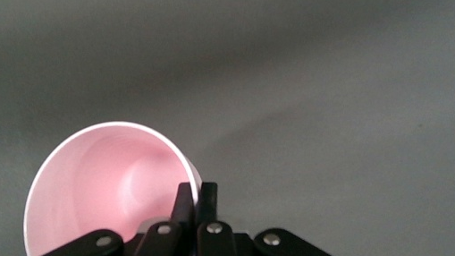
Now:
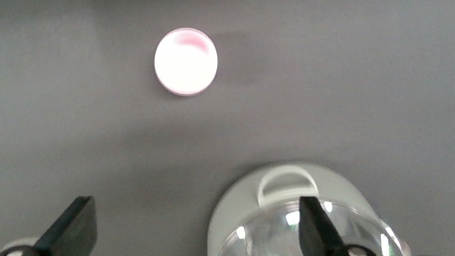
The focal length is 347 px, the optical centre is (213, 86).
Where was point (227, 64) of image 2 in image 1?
[264, 202]
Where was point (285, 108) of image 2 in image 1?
out of view
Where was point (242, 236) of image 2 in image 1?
out of view
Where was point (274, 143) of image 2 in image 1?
out of view
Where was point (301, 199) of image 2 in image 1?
on the gripper
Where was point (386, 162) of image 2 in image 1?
out of view
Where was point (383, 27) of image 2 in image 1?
out of view
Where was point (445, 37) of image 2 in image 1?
out of view
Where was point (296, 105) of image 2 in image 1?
[385, 251]
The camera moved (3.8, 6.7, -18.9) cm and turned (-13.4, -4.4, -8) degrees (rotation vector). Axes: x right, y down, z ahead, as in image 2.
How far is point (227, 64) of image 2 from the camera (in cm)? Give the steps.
Same point in image 1: (264, 202)
Lens distortion: small
Without the rotation = (264, 202) rotated by (13.4, 4.4, 8) degrees = (278, 125)
Disparity in y = 125 − 64 = 61 px
Pixels from centre = 125 − 86 = 39 px
Depth = (focal length × move down − pixels from centre × move ahead) / disparity = (347 × 6.7 − 39 × (-18.9)) / 61 = (2324.9 − (-737.1)) / 61 = 3062 / 61 = 50.2 cm
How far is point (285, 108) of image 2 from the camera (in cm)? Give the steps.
Same point in image 1: out of view, so can't triangulate
Depth by eye ≈ 51.0 cm
